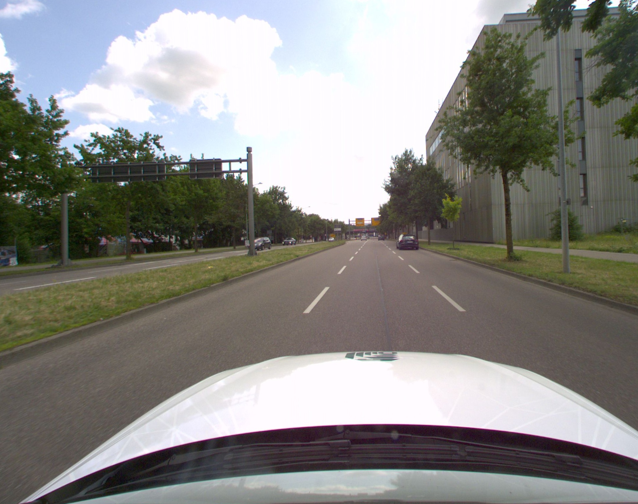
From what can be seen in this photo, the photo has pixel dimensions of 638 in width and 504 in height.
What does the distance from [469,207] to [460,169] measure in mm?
6676

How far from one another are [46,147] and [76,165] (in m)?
4.47

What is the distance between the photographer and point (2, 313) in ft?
20.7

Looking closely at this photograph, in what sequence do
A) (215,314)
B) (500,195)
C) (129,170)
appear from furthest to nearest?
(500,195) → (129,170) → (215,314)

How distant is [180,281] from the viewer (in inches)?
383

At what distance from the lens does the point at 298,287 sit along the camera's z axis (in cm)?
933

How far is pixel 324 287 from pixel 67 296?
5931 mm

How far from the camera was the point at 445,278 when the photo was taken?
9849 millimetres

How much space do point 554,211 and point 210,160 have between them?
29674mm

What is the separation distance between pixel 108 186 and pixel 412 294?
2713 centimetres

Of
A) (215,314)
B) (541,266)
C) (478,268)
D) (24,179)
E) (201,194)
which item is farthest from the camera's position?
(201,194)

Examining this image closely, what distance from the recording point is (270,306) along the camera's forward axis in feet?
22.8

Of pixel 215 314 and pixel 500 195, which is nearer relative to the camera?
pixel 215 314

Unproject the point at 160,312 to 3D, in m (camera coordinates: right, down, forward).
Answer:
(-3.01, 1.14, 6.87)

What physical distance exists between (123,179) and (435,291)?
74.6ft

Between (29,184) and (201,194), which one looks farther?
(201,194)

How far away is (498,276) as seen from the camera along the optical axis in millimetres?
9882

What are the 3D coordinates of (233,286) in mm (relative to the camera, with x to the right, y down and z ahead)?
(-2410, 977, 9912)

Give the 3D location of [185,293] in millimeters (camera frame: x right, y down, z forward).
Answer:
(-3021, 936, 8086)

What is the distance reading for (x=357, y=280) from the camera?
10002 mm

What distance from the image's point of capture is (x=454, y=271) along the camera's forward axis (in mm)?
11392

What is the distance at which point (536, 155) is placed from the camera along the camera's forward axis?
33.4ft

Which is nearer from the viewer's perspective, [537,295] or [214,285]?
[537,295]
